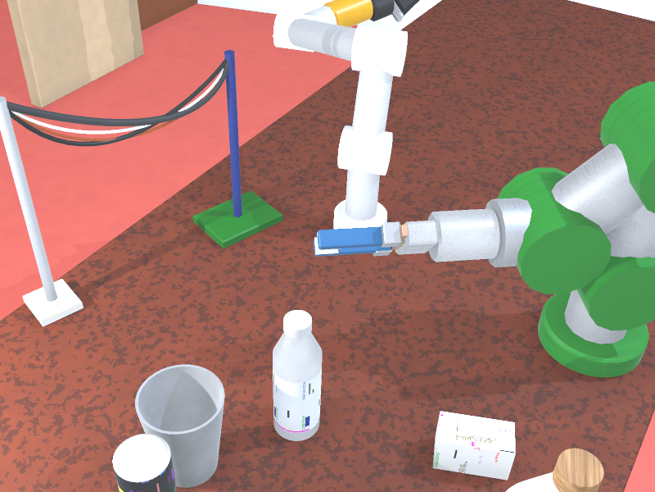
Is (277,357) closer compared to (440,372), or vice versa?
(277,357)

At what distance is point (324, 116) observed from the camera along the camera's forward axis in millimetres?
1467

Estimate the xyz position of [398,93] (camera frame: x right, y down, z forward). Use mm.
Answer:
(142, -305, 1548)

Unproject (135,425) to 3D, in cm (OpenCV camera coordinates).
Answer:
(-22.5, 20.9, 90.7)

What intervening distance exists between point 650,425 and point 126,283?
54.94 inches

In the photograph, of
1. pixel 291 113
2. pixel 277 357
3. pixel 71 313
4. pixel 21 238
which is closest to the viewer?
pixel 277 357

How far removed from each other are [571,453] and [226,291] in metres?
0.647

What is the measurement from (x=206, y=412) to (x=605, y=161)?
51.9cm

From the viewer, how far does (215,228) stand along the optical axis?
1.172 m

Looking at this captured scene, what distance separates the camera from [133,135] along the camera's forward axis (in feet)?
3.254

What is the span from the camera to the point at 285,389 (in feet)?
2.764

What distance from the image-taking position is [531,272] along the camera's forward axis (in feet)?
2.898

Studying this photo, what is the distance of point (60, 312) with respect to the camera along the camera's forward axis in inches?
40.44

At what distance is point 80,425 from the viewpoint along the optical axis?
0.903 m

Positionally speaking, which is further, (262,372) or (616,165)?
(262,372)

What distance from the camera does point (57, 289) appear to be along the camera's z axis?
105.8cm

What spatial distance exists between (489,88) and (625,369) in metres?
0.762
